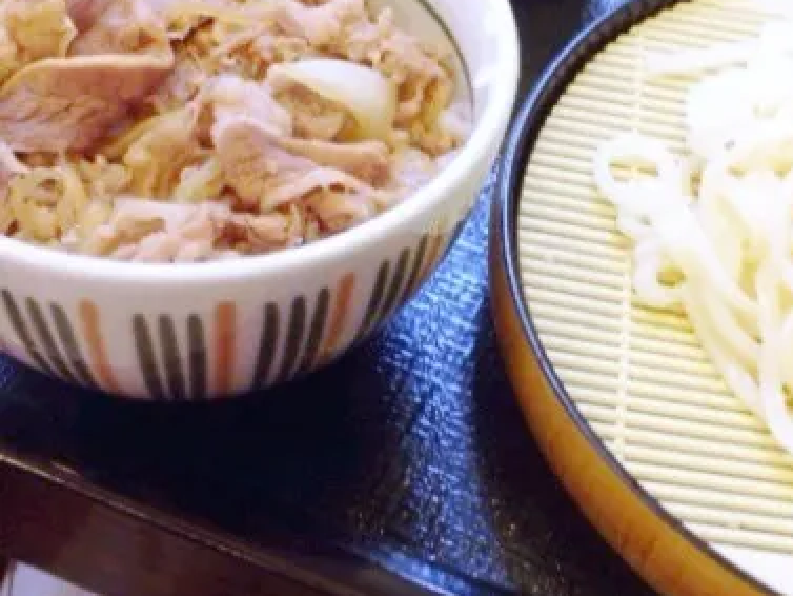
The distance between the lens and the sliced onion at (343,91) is 43.2 centimetres.
